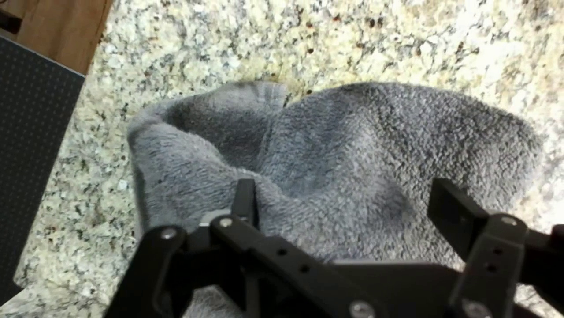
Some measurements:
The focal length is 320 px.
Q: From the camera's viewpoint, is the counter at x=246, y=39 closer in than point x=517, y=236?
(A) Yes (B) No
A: B
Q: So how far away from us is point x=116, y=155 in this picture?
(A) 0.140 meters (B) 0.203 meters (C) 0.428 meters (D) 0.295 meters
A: D
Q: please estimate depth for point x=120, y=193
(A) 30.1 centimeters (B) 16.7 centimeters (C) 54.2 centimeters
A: A
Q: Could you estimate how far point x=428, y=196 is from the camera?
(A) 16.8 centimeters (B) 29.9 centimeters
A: A
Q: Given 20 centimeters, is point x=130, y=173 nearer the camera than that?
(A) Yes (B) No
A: B
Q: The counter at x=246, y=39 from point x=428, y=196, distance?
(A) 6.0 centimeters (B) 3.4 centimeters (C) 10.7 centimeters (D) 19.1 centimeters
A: D
